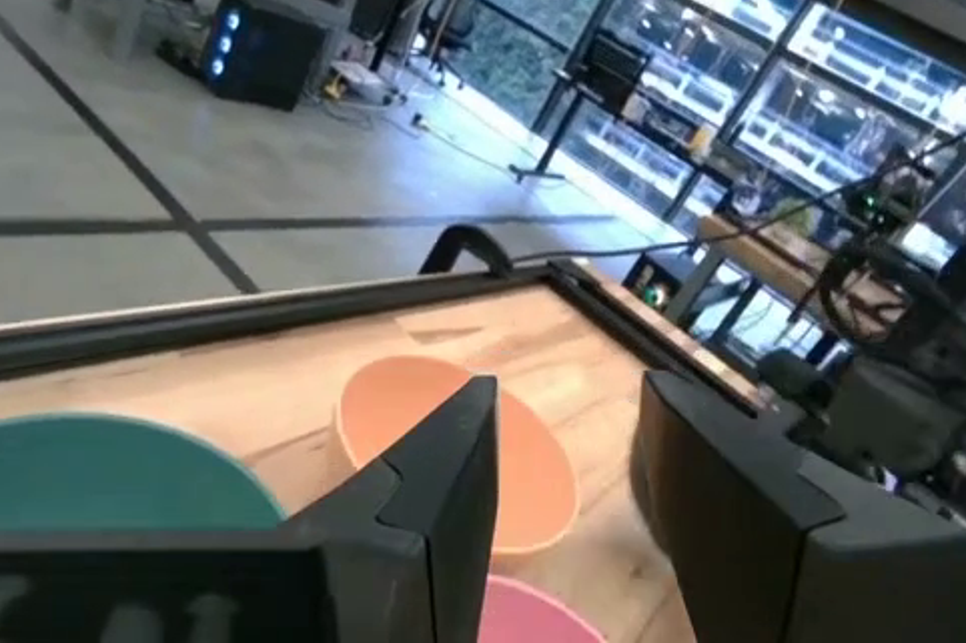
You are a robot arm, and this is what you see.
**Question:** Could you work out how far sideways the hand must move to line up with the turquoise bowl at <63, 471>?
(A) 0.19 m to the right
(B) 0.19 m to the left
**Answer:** (B) 0.19 m to the left

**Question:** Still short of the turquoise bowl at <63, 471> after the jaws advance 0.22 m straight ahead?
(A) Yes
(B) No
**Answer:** (B) No

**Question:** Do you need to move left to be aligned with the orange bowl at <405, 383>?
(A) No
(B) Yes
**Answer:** (B) Yes

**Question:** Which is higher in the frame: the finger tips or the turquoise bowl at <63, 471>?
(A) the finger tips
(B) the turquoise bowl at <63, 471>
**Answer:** (A) the finger tips

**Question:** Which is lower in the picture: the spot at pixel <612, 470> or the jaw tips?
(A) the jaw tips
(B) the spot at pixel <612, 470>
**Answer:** (B) the spot at pixel <612, 470>

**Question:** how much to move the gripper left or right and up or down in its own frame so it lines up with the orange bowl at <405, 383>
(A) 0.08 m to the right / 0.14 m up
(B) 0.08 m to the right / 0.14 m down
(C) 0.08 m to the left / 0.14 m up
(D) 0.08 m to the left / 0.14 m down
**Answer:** (D) 0.08 m to the left / 0.14 m down

